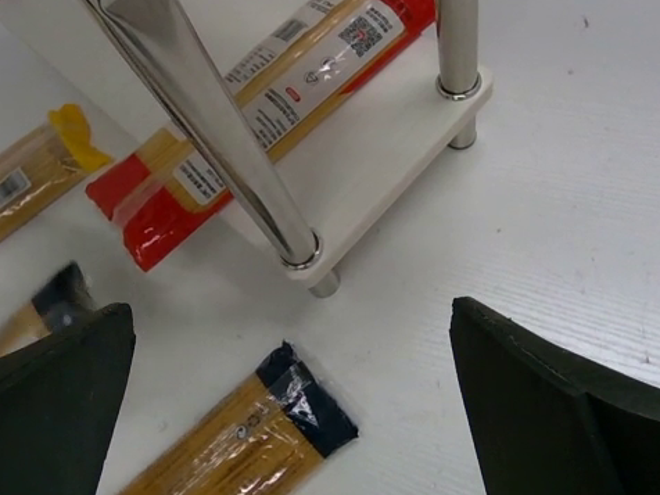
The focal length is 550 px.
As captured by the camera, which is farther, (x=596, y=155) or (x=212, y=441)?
(x=596, y=155)

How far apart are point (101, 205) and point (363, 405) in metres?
0.22

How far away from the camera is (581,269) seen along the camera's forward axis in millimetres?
370

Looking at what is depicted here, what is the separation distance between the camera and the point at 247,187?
0.839ft

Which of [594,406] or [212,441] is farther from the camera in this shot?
[212,441]

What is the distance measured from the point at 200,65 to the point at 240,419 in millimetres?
237

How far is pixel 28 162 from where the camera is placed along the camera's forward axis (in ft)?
1.59

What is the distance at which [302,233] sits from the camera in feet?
1.04

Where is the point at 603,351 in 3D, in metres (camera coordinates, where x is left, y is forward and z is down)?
(-0.170, 0.346, 0.065)

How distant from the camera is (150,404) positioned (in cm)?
39.4

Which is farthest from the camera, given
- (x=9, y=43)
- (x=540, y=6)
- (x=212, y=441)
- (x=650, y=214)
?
(x=9, y=43)

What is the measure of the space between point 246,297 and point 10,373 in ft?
1.05

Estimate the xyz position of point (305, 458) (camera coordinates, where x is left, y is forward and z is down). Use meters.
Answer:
(0.015, 0.337, 0.129)

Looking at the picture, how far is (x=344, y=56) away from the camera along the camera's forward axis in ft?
1.22

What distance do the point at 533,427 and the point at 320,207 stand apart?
27.1 centimetres

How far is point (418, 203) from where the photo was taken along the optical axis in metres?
0.42

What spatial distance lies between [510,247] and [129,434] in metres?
0.30

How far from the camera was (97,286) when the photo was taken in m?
0.45

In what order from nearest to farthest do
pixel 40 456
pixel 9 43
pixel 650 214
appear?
pixel 40 456, pixel 650 214, pixel 9 43

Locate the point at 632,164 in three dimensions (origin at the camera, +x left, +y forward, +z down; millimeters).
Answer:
(-216, 395, -59)

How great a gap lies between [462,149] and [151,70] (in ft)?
0.97

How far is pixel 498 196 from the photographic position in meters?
0.41

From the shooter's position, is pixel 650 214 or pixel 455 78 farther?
pixel 650 214
